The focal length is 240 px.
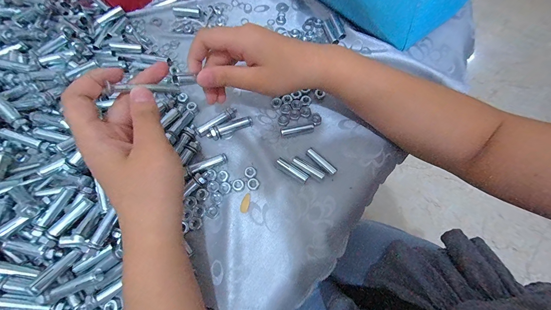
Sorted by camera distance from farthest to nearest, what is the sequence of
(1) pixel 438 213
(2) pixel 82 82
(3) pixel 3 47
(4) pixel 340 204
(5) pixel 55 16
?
(1) pixel 438 213
(5) pixel 55 16
(3) pixel 3 47
(4) pixel 340 204
(2) pixel 82 82

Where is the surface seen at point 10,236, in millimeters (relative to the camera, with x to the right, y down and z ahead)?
(-256, 79, 236)

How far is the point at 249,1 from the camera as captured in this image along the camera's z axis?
14.80 inches

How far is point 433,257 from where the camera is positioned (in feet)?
1.252

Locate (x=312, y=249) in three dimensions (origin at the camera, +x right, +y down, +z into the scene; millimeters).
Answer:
(38, 98, 252)

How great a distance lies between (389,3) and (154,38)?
0.312m

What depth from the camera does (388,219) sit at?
3.330ft

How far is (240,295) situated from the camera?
0.773 feet

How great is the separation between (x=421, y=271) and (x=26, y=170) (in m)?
0.539

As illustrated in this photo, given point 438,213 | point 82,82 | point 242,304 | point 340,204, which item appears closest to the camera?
point 82,82

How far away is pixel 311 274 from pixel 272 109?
193 millimetres

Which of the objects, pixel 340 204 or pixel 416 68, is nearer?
pixel 340 204

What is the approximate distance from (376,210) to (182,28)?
0.974 metres

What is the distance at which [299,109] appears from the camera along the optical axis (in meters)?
0.302

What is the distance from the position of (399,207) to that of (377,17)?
914 mm

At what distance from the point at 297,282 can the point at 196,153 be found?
0.177 metres

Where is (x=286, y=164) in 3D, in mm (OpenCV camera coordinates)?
(12, 10, 269)

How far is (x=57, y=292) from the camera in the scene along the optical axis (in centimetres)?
22.3

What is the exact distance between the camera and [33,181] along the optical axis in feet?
0.881

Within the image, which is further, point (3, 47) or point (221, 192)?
point (3, 47)

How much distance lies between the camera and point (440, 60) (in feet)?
1.082

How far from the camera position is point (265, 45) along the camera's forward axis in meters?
0.216

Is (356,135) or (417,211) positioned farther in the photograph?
(417,211)
